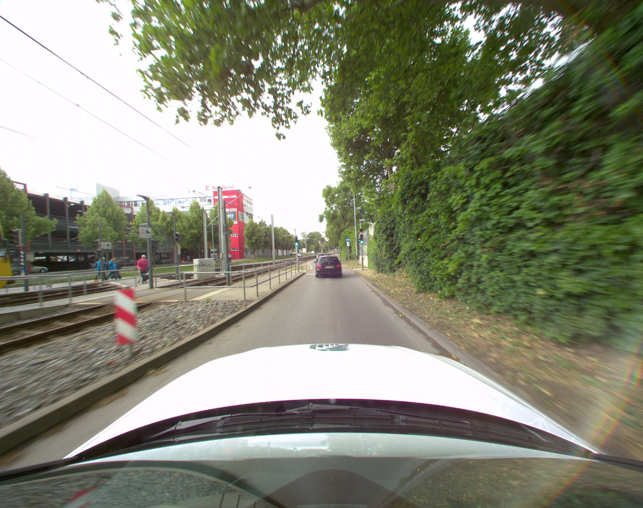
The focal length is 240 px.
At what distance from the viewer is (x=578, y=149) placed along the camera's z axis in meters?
2.73

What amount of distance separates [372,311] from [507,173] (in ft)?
14.1

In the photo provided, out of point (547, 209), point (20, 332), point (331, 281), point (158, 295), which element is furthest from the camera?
point (331, 281)

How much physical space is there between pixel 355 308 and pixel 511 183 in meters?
4.55

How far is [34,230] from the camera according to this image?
23327 mm

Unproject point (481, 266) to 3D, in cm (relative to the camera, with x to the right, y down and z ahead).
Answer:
(265, 23, 411)

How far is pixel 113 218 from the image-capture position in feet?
110

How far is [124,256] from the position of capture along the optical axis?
1822 inches

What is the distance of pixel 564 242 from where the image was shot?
2869 millimetres

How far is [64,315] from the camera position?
6.97 meters

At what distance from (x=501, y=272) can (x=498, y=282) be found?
0.20 meters

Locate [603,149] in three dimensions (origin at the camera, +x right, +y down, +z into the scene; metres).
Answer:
(2.84, -1.04, 2.47)

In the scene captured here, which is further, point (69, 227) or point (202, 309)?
point (69, 227)

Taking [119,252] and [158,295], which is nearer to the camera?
[158,295]

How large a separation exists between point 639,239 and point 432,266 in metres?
3.69

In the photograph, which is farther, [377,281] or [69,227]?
[69,227]

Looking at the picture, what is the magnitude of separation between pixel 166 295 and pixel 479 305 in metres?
10.1

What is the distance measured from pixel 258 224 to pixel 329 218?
32.7m

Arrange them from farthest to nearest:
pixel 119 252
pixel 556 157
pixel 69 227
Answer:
pixel 119 252, pixel 69 227, pixel 556 157

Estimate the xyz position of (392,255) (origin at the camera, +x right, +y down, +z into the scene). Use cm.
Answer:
(360, 17, 1306)

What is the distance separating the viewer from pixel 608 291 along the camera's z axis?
266 centimetres

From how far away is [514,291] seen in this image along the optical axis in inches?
141

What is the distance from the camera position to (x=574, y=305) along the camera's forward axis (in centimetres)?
298
